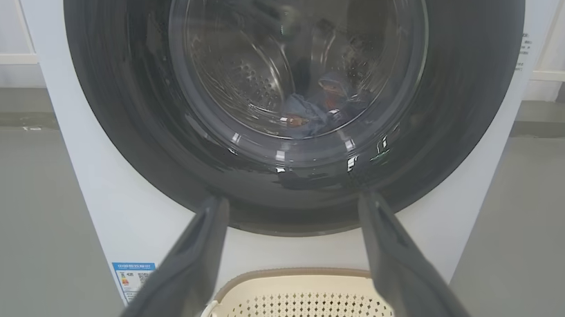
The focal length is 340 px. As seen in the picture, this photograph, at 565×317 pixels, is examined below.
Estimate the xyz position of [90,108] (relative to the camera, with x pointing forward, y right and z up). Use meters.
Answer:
(0.433, -0.236, 0.062)

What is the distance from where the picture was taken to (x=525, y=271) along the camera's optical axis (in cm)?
71.6

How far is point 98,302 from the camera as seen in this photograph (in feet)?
2.169

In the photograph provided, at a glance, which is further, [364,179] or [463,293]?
[463,293]

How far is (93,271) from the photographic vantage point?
728 millimetres

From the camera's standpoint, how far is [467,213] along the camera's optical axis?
52.5cm

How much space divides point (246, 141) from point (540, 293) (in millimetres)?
698

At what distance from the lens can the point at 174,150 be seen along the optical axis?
17.08 inches

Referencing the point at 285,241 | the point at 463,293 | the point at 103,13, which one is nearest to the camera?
the point at 103,13

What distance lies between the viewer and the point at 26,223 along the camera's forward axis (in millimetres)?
858

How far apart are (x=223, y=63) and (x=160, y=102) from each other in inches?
3.65

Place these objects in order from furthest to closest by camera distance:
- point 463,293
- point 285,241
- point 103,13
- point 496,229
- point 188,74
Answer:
point 496,229
point 463,293
point 285,241
point 188,74
point 103,13

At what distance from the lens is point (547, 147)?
1.275 metres

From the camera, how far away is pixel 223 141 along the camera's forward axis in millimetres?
467

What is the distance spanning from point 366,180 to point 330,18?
21.4 cm

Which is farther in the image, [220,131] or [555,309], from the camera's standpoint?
[555,309]

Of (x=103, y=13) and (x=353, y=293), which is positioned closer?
(x=103, y=13)

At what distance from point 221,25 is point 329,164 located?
0.229 meters

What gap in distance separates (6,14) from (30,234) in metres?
0.923

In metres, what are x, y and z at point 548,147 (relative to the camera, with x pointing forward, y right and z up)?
(1.275, 1.078, 0.044)

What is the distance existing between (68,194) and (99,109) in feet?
2.270

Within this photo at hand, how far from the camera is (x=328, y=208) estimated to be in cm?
46.4

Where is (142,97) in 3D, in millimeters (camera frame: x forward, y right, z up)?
(407, -163, 71)
